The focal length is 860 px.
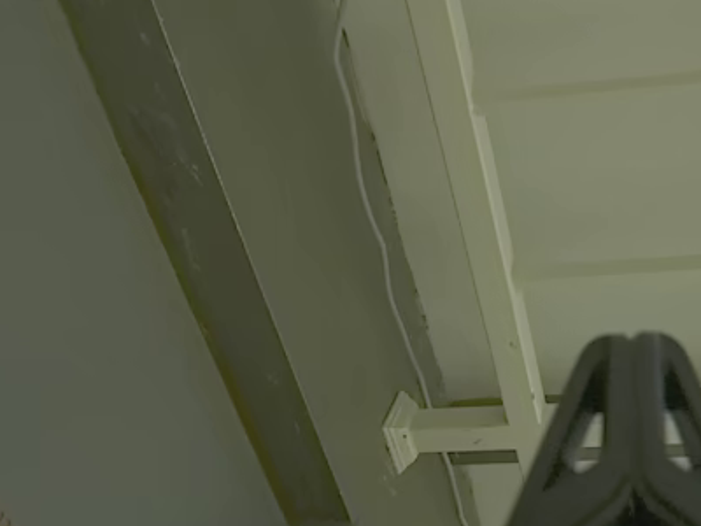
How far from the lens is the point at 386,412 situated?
3.345 feet

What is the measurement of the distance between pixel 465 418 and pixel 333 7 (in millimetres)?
479

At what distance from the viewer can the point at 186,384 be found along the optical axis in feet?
2.67

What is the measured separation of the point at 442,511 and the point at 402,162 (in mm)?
470

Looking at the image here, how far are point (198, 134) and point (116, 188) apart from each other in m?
0.08

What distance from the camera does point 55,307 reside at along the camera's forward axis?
68.9cm

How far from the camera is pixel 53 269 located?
2.275 feet

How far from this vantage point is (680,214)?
0.97 metres

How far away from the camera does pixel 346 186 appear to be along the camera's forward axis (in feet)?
3.16

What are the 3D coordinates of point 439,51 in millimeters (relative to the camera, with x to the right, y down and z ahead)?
(77, -186, 769)

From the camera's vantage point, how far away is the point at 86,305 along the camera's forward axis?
2.362ft

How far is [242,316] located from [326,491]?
214mm

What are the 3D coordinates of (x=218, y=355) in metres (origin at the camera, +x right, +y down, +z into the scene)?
(-0.117, 0.086, 0.848)

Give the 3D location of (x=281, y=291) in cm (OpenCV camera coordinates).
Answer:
(-5.9, 2.7, 82.4)

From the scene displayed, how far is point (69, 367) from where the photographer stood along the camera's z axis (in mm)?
694

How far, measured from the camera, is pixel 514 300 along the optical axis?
87.5 centimetres

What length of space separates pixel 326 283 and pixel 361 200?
135 mm
